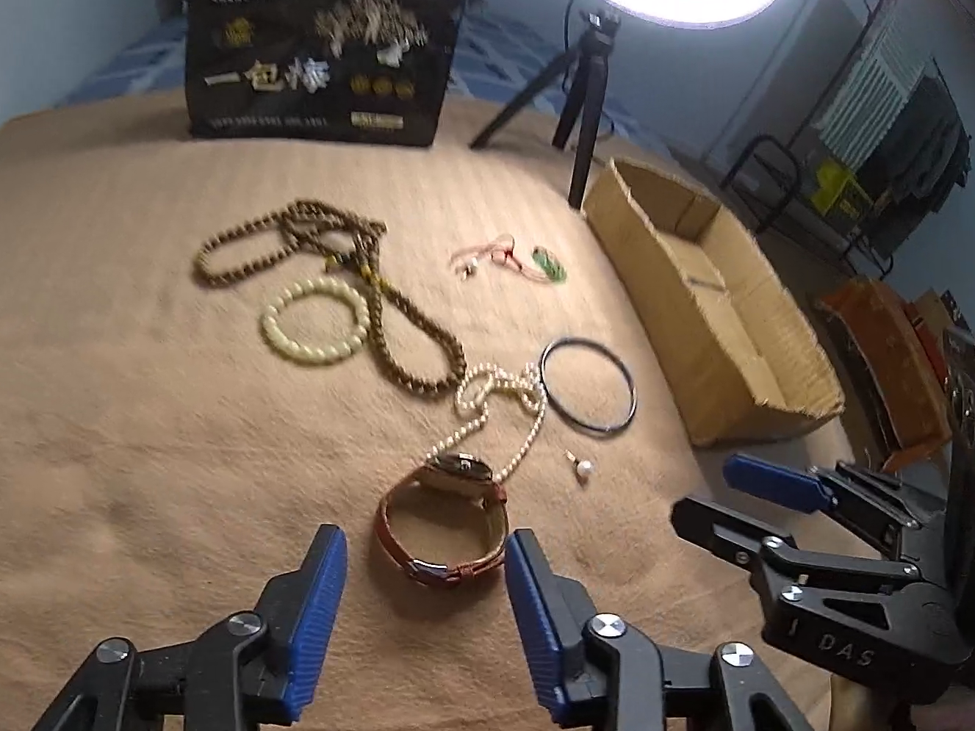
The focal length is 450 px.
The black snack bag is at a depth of 11.3 in.
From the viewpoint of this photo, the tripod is 11.2 in away.
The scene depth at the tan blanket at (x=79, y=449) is 7.1 in.
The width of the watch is 2.3 in.
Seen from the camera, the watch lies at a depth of 8.0 in.
